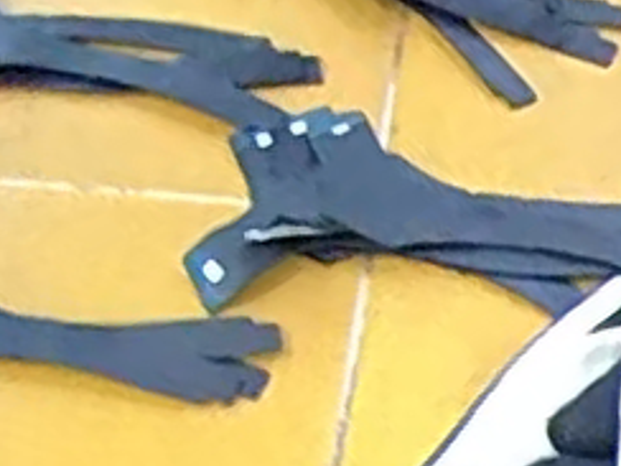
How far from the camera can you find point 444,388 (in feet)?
1.770

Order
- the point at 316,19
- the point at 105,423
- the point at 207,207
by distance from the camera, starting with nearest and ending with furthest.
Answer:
the point at 105,423 < the point at 207,207 < the point at 316,19

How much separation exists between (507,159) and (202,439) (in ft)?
0.608

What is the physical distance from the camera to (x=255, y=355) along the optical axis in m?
0.553

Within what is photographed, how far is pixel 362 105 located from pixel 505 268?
10.8 centimetres

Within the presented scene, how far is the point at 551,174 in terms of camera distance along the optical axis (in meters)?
0.614

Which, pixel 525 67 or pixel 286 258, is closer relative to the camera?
pixel 286 258

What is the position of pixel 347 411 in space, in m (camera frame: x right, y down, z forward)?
(0.014, 0.066, 0.537)

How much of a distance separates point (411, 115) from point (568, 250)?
10.1 centimetres

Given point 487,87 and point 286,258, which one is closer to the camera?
point 286,258

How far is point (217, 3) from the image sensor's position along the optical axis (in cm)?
67.5

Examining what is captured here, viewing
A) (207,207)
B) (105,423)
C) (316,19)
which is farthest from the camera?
(316,19)

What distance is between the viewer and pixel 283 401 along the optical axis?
542 mm

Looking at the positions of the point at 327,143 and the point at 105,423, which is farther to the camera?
the point at 327,143

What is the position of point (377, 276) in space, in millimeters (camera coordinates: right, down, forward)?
(27, 17, 572)

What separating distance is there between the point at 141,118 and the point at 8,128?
5.6 cm

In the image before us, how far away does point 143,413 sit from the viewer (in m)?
0.542

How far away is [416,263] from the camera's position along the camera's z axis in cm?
57.4

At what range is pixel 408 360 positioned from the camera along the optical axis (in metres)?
0.549

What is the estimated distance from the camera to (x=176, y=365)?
1.814 ft

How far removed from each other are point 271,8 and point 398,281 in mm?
162

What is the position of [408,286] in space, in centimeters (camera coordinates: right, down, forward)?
(3.9, 2.1, 57.0)

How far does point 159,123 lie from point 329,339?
0.438 feet
